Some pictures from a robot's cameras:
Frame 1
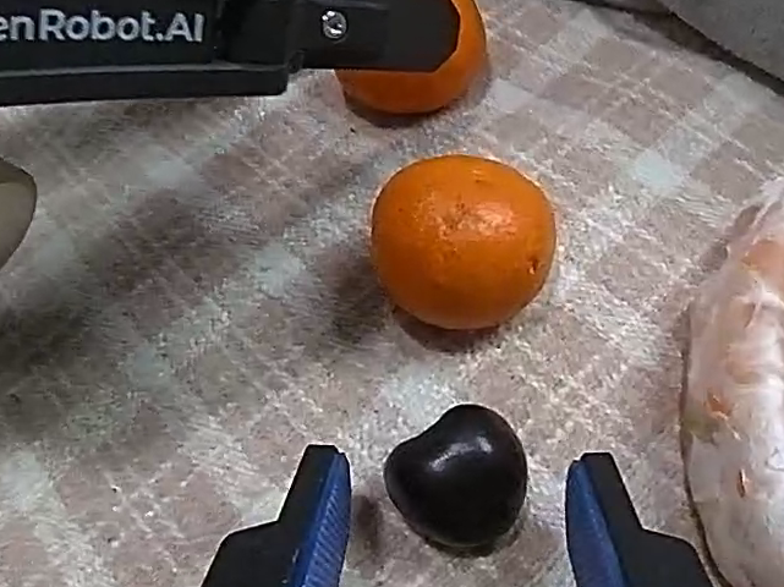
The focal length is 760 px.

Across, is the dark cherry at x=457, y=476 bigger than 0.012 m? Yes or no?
yes
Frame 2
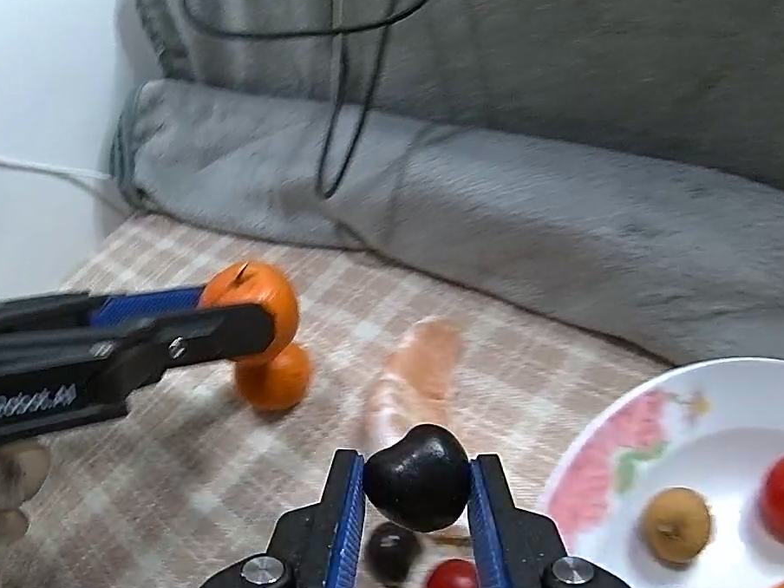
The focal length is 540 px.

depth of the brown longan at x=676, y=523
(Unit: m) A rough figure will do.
0.15
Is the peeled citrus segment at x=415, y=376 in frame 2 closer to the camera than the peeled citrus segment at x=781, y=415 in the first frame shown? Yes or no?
no
